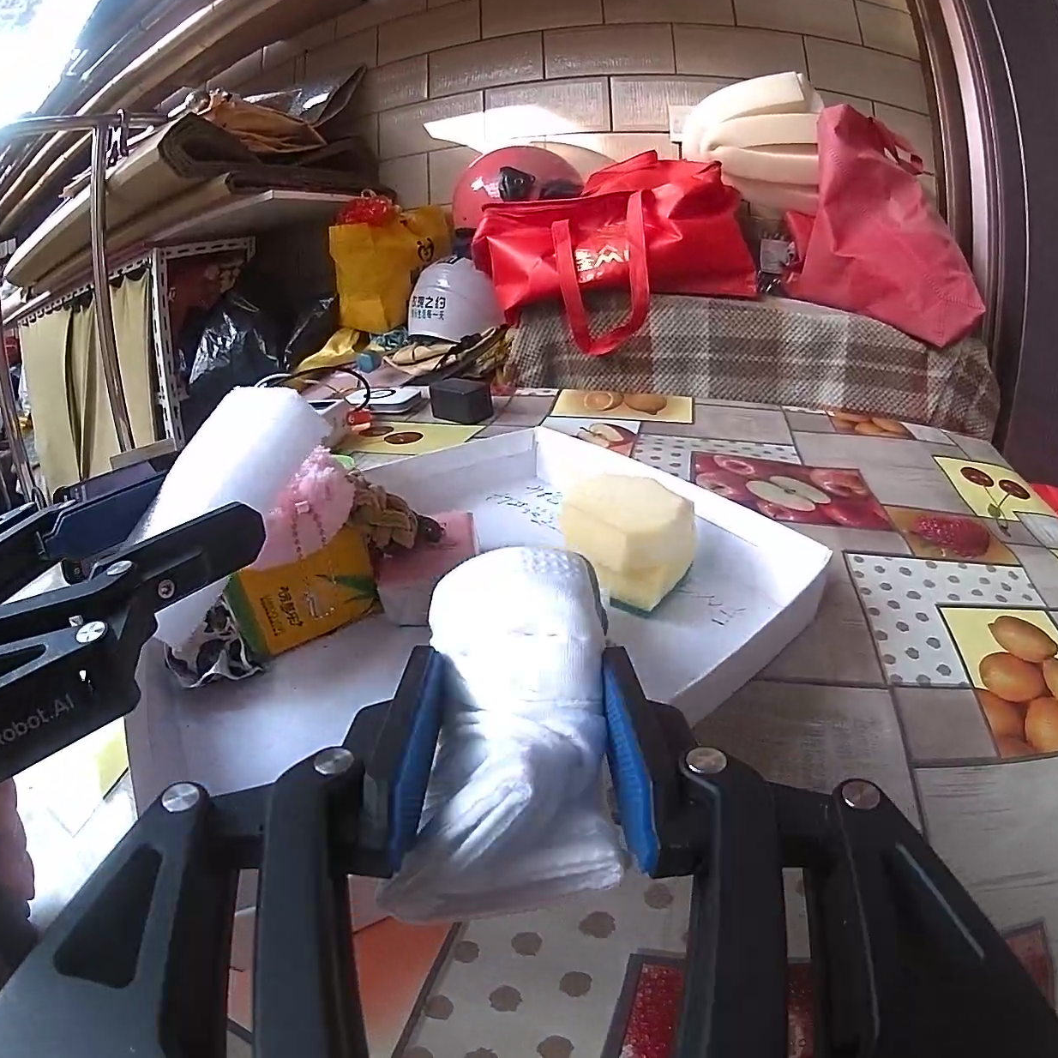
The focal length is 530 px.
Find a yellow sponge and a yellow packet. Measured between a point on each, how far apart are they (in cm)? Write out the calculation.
Yellow sponge: pixel (628, 534), depth ≈ 23.2 cm
Yellow packet: pixel (306, 599), depth ≈ 23.7 cm
Gap across the image ≈ 15.3 cm
Depth gap = 23.7 − 23.2 = 0.5 cm
Total distance = √(gap across the image² + depth gap²) = √(15.3² + 0.5²) = 15.3 cm
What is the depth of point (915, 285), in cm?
48.1
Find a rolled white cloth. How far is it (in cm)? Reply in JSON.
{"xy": [515, 689], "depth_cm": 10.6}
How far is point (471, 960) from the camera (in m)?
0.117
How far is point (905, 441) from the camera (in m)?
0.450
